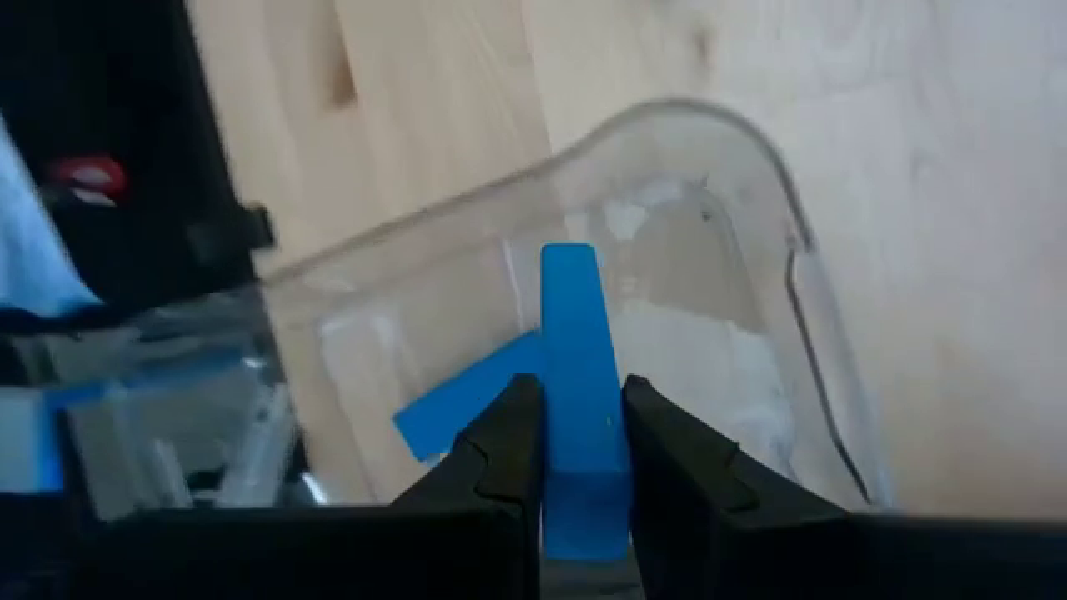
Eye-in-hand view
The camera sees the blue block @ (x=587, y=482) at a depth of 8.6 centimeters.
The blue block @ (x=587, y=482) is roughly 1.3 centimeters across.
